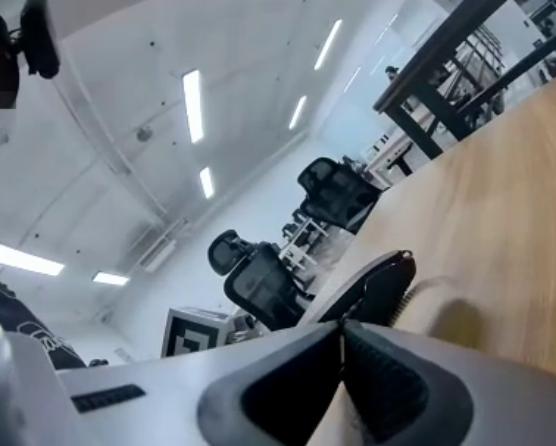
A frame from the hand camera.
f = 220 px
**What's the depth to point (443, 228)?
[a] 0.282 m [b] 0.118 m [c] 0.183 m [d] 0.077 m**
a

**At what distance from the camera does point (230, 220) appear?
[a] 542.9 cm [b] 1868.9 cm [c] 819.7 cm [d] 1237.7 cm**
a

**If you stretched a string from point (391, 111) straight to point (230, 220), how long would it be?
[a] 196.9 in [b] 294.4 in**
a

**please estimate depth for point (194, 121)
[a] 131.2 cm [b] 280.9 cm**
b

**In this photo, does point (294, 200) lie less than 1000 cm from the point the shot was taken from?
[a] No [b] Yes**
b

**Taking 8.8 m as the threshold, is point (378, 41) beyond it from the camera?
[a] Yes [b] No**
b

